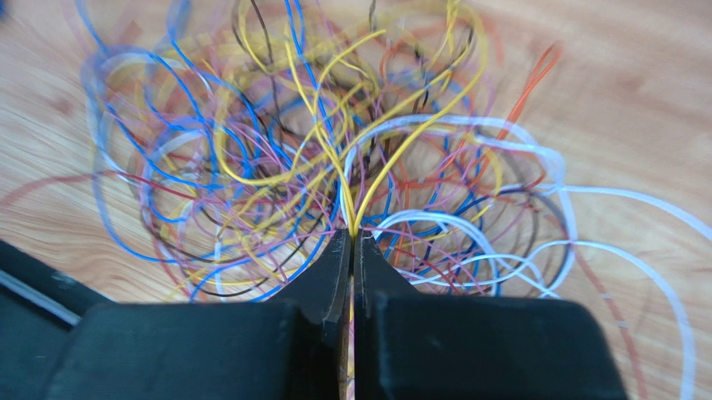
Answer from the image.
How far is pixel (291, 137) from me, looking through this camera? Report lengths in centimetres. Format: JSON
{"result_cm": 22.6}

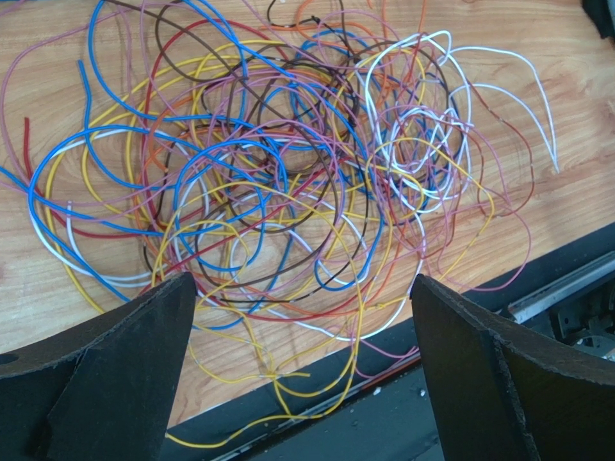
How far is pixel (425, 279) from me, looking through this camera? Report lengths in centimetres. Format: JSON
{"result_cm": 13.8}

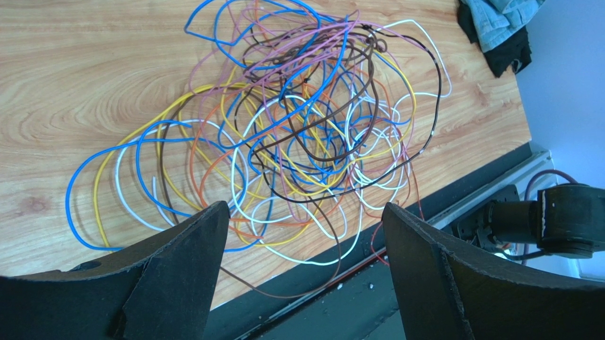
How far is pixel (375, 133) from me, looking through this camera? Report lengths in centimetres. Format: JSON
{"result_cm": 36.2}

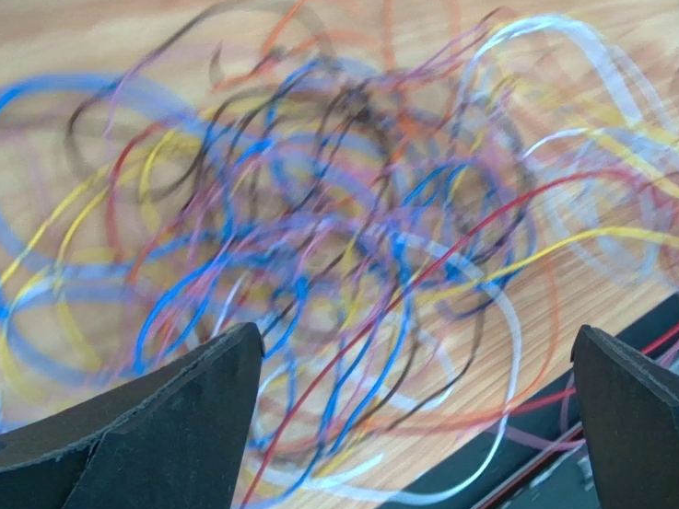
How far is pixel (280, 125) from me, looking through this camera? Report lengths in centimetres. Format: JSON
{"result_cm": 30.4}

